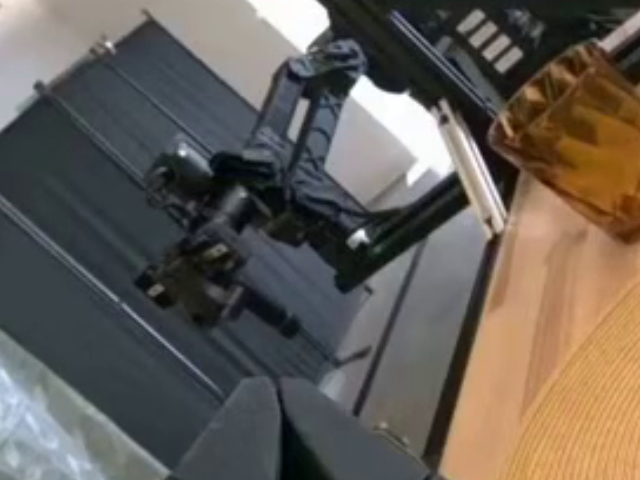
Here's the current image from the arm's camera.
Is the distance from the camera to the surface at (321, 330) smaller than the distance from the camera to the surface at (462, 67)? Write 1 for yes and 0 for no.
0
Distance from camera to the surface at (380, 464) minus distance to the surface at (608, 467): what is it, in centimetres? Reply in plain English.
Roughly -31 cm.
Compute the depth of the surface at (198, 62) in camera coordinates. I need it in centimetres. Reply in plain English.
Maybe 395 cm.
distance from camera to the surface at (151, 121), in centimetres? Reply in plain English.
361 cm, roughly.
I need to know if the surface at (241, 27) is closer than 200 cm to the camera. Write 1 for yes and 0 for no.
0
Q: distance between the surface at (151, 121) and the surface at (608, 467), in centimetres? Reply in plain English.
The distance is about 342 cm.
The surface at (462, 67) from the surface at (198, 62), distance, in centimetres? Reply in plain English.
Looks like 333 cm.
